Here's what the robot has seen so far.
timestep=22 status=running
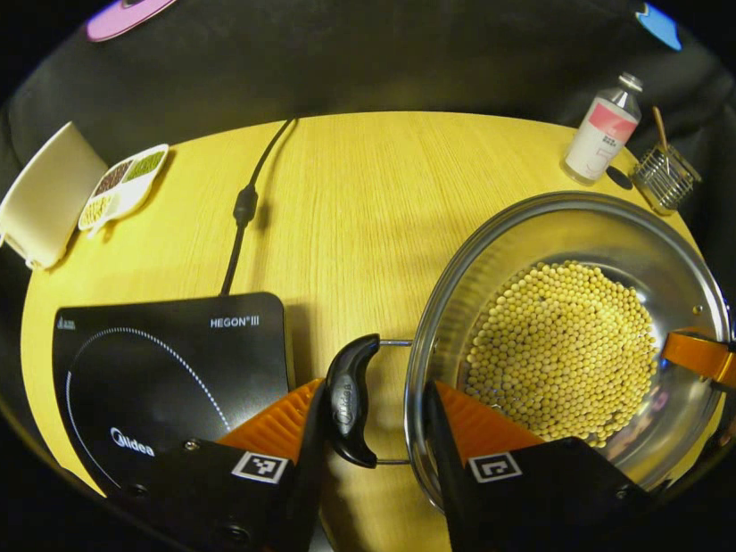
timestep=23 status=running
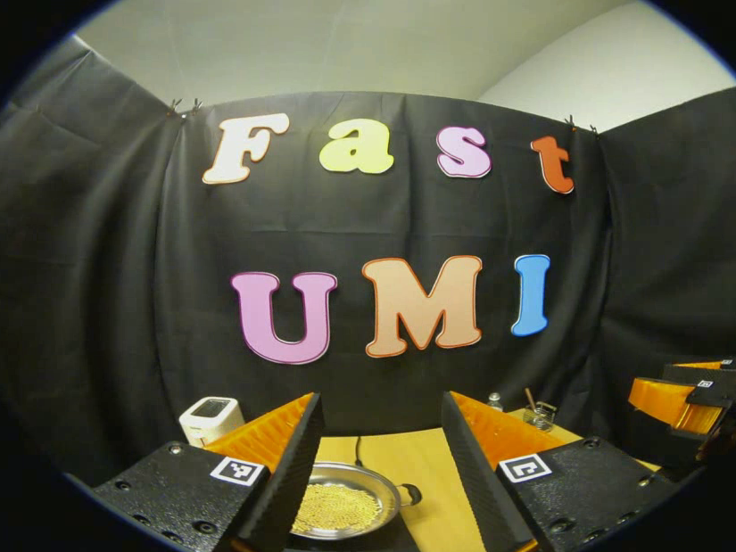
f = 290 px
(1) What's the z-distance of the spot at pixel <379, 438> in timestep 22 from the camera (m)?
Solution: 0.167 m.
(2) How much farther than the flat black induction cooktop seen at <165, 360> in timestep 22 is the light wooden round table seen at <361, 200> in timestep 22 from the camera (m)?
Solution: It's 0.124 m deeper.
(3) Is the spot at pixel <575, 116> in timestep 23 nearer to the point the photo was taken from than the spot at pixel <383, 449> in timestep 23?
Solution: No
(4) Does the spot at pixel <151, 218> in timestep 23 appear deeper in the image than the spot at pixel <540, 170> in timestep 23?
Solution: No
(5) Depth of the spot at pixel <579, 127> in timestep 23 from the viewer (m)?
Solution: Approximately 0.853 m.
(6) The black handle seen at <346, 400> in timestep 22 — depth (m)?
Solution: The black handle seen at <346, 400> in timestep 22 sits about 0.130 m away.
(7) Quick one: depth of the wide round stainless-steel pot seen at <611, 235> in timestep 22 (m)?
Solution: It's roughly 0.157 m from the lens.
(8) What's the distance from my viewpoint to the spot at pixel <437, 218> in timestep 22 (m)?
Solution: Roughly 0.254 m.
